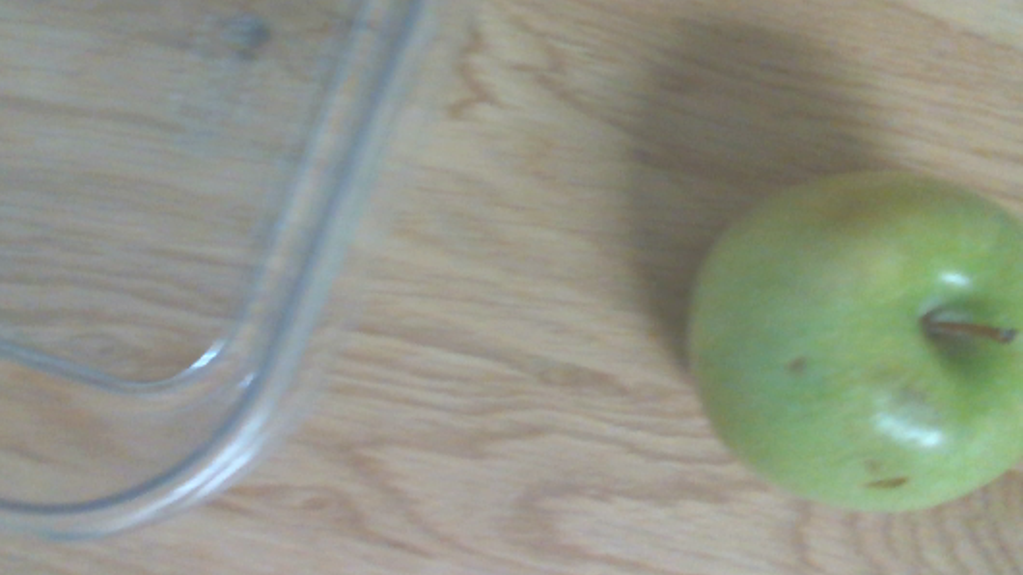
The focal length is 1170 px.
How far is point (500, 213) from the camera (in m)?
0.298
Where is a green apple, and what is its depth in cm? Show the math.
Location: (857, 365)
Endpoints: (855, 174), (855, 508)
Size in pixels = 508 − 174 = 334 px
True size ≈ 7.2 cm
Depth = focal length × true size ÷ size in pixels = 1170 × 7.2 ÷ 334 = 25.2 cm
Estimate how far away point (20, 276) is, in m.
0.292
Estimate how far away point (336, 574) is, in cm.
28.4
